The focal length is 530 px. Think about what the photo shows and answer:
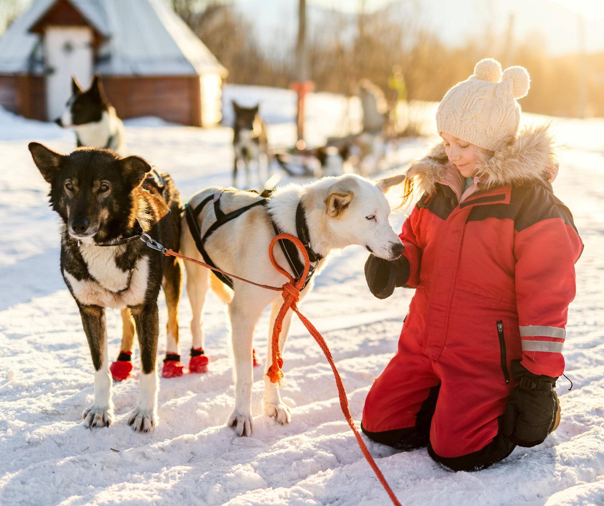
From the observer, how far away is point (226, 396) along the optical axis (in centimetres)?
292

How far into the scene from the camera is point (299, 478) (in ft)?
7.39

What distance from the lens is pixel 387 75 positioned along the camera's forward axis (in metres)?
18.3

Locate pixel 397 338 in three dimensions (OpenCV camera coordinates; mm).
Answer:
(691, 616, 3849)

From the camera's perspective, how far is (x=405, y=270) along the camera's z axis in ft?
8.49

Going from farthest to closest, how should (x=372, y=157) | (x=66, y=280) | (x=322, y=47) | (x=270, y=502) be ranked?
(x=322, y=47) → (x=372, y=157) → (x=66, y=280) → (x=270, y=502)

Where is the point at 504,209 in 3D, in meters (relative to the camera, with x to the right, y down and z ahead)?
(0.86, -0.19, 2.28)

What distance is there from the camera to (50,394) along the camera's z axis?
282 centimetres

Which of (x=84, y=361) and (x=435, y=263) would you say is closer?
(x=435, y=263)

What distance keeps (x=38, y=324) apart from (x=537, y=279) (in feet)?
10.7

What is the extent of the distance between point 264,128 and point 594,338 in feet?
25.9

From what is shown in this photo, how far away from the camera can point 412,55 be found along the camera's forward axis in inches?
710

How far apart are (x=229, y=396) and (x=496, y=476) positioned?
4.65ft

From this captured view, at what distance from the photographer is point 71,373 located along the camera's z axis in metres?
3.06

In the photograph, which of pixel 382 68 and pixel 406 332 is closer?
pixel 406 332

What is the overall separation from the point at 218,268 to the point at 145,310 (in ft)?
1.59

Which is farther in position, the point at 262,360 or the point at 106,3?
the point at 106,3

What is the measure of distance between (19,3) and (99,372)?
37236mm

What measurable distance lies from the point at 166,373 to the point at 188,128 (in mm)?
12758

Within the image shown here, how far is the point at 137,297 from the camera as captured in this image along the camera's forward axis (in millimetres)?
2440

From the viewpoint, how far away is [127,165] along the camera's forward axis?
2.33 meters

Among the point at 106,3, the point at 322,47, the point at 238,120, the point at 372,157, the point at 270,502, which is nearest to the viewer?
the point at 270,502

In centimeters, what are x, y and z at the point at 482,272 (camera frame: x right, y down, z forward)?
(79, 8, 234)
